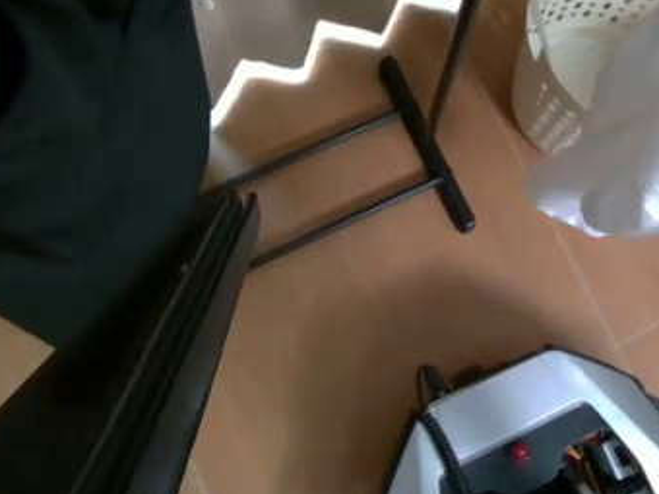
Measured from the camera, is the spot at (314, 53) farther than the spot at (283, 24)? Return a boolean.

true

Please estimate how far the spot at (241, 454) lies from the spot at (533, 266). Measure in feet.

2.2

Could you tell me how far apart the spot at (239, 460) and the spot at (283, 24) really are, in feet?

2.6

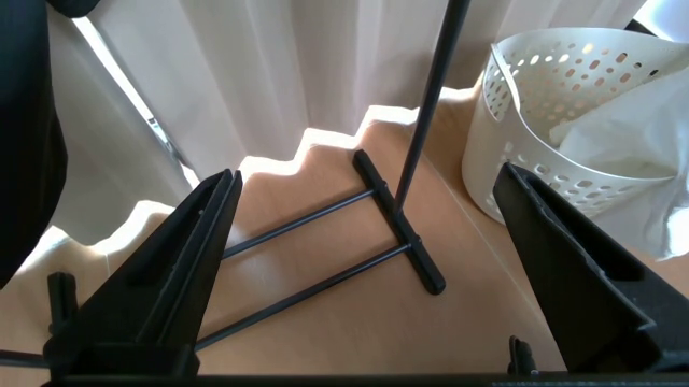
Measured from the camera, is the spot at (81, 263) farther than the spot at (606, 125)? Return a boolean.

true

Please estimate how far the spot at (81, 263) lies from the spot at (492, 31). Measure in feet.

3.8

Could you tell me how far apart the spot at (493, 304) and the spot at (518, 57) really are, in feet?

1.8

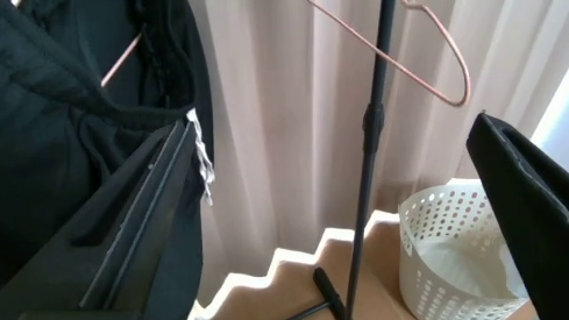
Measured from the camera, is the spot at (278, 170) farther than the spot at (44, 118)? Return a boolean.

true

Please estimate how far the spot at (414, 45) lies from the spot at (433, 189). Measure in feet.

1.5

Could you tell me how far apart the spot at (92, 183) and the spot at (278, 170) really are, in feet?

2.4

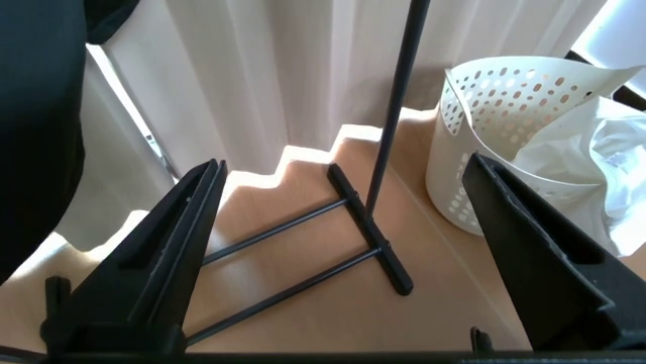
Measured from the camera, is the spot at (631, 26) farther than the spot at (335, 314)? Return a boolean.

true

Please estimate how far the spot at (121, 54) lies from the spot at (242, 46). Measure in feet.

0.7

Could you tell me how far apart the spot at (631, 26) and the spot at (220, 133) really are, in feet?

4.3

